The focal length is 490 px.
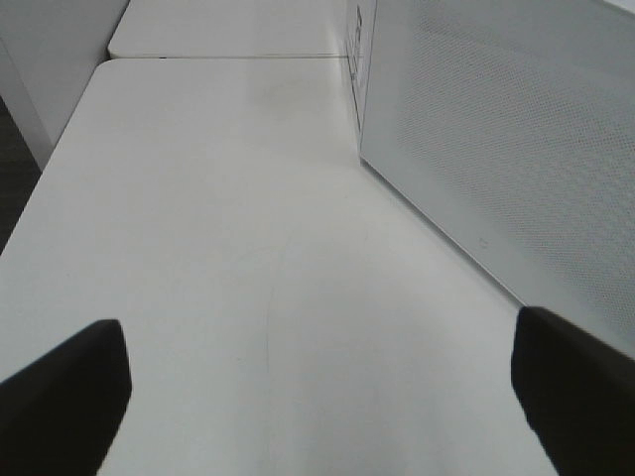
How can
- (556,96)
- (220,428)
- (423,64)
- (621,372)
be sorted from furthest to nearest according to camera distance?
(423,64), (220,428), (556,96), (621,372)

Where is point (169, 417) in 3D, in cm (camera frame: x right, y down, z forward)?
(-10.5, 14.4, 35.3)

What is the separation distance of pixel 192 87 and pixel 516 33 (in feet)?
1.448

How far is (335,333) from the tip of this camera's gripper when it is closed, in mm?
288

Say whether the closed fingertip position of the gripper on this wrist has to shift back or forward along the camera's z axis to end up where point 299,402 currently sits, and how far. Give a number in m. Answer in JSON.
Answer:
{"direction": "forward", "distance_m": 0.241}

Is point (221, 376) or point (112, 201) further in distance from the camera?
point (112, 201)

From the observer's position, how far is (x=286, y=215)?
491 millimetres

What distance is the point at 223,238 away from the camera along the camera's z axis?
1.539 feet

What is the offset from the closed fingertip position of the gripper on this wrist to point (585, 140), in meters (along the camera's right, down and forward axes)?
(0.167, -0.079, 0.185)

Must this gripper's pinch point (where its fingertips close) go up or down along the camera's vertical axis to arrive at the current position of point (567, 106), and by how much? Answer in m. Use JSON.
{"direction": "up", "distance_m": 0.100}

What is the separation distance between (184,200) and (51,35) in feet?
0.847

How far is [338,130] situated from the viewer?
1.928 ft

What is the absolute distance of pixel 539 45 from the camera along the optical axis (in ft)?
1.009

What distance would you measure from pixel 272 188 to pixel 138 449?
271 mm

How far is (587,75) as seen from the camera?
0.288m

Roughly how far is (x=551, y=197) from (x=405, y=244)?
151 millimetres

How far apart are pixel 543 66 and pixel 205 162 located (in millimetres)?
356

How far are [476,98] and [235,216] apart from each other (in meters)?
0.251

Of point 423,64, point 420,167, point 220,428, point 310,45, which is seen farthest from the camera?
point 310,45

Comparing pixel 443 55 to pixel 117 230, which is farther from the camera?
pixel 117 230

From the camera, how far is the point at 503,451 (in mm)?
341

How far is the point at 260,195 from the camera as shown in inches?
20.07

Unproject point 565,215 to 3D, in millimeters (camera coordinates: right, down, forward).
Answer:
(172, -1, 341)

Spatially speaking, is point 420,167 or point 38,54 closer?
point 420,167

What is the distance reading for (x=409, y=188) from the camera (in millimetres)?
489

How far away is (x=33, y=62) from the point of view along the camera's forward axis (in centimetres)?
52.6

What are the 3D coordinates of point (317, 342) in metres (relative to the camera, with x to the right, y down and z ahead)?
(0.001, 0.102, 0.395)
